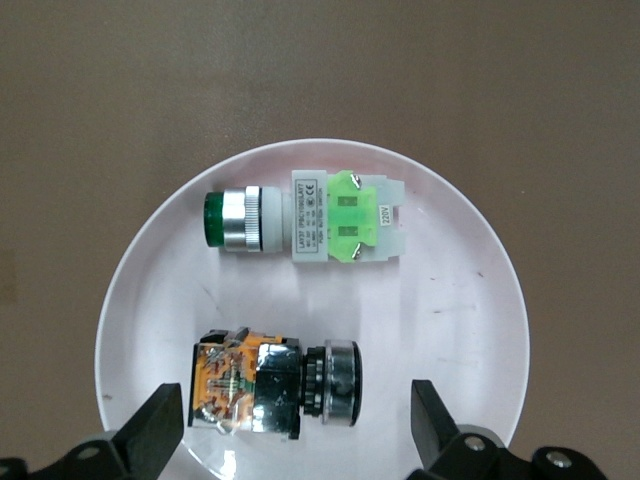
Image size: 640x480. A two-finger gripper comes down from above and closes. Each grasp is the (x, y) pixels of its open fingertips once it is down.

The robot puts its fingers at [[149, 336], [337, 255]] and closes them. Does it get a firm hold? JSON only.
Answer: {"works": false, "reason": "slips"}

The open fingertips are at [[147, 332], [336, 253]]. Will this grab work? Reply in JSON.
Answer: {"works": false, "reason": "slips"}

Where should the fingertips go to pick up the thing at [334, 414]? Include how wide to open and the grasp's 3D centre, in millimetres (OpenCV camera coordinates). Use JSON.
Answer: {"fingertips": [[271, 441], [282, 310]], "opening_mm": 58, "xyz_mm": [-20, 58, 172]}

